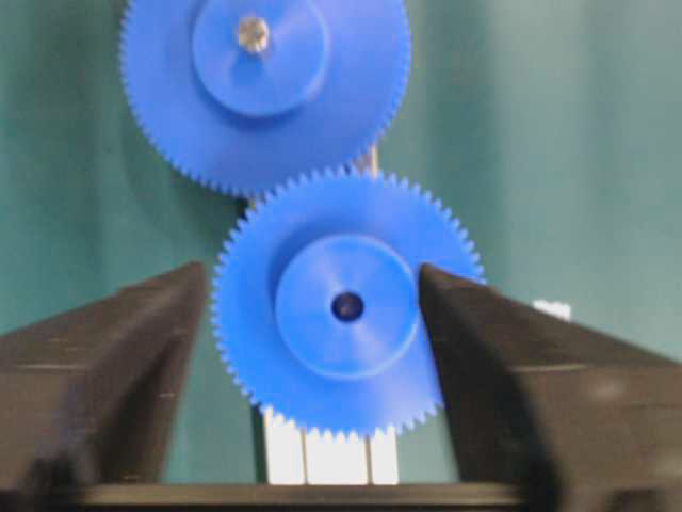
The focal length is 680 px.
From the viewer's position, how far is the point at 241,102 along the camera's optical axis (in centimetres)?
25.4

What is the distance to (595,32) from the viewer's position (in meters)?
0.307

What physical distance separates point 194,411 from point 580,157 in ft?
0.704

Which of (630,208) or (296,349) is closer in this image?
(296,349)

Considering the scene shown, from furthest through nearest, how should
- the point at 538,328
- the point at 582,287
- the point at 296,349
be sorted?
the point at 582,287, the point at 296,349, the point at 538,328

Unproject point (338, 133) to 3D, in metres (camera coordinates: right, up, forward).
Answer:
(0.004, 0.046, 0.264)

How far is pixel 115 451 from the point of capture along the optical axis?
127 millimetres

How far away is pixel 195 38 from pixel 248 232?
2.99 inches

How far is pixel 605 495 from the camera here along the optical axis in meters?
0.084

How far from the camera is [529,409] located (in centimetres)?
9.0

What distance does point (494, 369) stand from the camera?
0.104 m

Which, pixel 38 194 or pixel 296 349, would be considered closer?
pixel 296 349

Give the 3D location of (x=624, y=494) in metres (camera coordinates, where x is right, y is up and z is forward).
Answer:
(0.037, -0.030, 0.084)

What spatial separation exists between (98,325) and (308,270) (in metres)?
0.127

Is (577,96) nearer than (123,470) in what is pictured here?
No

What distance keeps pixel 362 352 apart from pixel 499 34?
0.169 meters

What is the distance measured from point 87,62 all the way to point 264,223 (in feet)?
0.479

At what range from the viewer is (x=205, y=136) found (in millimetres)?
271

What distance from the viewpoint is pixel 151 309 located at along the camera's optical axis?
13.3cm

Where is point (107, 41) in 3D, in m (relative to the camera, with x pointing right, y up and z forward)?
(-0.108, 0.103, 0.330)

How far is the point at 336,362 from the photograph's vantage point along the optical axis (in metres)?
0.238

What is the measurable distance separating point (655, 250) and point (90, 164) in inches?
10.54

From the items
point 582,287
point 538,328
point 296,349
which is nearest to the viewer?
point 538,328
